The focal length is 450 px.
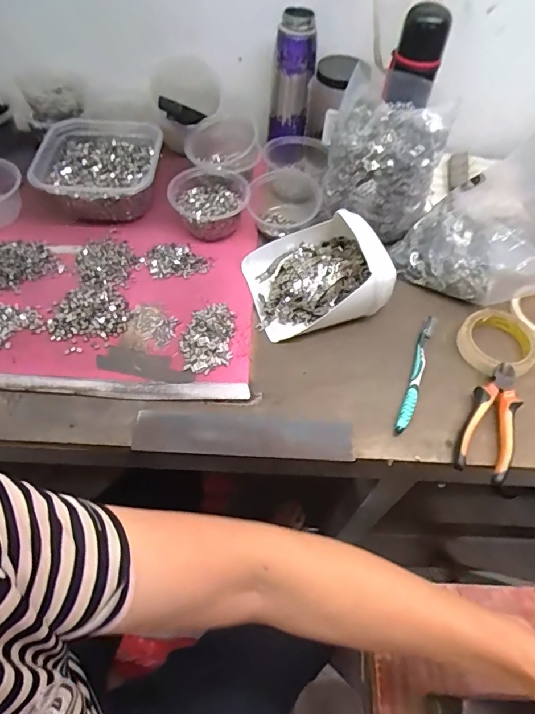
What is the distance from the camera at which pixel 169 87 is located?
2.598 ft

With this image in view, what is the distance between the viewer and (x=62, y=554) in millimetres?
242

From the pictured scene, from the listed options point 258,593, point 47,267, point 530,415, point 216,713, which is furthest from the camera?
point 47,267

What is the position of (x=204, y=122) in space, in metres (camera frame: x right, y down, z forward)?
(-0.101, -0.372, 0.716)

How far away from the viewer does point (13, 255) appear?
2.047 ft

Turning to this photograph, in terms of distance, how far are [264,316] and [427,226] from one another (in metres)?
0.28

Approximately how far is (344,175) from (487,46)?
364 mm

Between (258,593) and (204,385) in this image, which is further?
(204,385)

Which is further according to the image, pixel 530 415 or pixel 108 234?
pixel 108 234

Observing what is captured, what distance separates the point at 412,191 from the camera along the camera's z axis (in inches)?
23.50

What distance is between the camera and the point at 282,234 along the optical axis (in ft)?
2.18

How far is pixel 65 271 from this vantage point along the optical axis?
628mm

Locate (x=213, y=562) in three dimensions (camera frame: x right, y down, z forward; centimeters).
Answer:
(-3.7, 13.9, 30.6)

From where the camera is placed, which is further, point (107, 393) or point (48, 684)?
point (107, 393)

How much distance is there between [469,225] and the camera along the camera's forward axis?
2.087 feet

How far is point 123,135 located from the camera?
2.301ft

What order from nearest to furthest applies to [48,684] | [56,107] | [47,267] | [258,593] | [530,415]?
[48,684]
[258,593]
[530,415]
[47,267]
[56,107]

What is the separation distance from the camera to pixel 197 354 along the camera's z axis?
55.9cm

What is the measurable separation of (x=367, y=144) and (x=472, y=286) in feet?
0.78

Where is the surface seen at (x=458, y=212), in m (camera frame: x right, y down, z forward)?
(0.267, -0.203, 0.631)

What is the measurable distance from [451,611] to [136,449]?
0.34 meters

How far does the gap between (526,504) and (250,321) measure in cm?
101.7

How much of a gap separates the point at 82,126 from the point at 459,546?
110.2 centimetres
